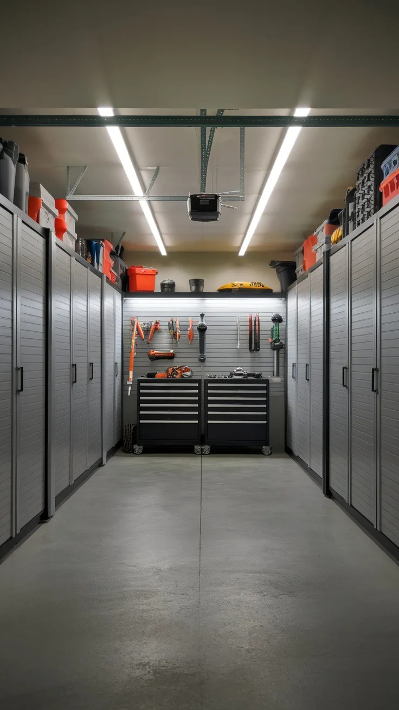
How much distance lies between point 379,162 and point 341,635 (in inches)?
120

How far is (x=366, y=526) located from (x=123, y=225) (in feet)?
15.5

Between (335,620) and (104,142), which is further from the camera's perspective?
(104,142)

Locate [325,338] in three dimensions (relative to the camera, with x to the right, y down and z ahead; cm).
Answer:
(119, -16, 454)

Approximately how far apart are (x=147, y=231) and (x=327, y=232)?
279cm

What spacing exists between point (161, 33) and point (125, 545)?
2970 mm

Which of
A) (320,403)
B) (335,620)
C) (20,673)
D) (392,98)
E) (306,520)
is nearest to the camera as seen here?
(20,673)

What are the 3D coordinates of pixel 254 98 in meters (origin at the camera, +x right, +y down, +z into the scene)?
(0.33, -1.56, 2.91)

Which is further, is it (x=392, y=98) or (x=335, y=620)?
(x=392, y=98)

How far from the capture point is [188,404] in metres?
6.68

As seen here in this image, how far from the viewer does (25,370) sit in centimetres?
325

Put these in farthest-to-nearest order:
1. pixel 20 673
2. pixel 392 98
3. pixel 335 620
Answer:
pixel 392 98, pixel 335 620, pixel 20 673

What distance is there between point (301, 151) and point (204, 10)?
2.03 meters

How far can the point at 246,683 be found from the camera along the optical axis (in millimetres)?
1777

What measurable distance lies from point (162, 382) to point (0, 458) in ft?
13.0

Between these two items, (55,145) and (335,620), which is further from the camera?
(55,145)

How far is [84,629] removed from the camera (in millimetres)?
2145

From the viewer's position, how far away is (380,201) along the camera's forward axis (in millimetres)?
3533

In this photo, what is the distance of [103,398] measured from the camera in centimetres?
568

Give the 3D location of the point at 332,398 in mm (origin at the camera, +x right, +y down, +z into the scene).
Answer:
(1208, 393, 4387)

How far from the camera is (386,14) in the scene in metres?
2.25

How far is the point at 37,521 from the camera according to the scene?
3582 millimetres

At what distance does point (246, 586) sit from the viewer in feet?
8.42
